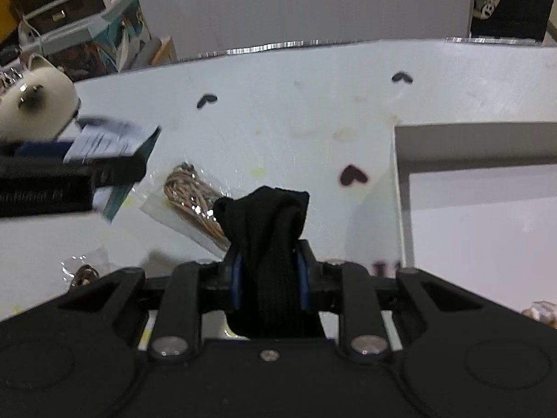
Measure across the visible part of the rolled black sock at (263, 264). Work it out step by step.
True size ~ 2.6 cm
Edges: (230, 268), (309, 260)
Size in pixels = sqrt((309 - 230)**2 + (268 - 260)**2) = 79 px
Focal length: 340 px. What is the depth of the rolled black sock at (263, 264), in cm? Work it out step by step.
Distance from the camera = focal length * true size / size in pixels = 340 * 2.6 / 79 = 11.2 cm
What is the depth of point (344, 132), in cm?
36.7
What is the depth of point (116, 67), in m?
0.946
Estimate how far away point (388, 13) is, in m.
1.016
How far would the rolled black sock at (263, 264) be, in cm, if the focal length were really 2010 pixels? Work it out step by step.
Distance from the camera = focal length * true size / size in pixels = 2010 * 2.6 / 79 = 66.2 cm
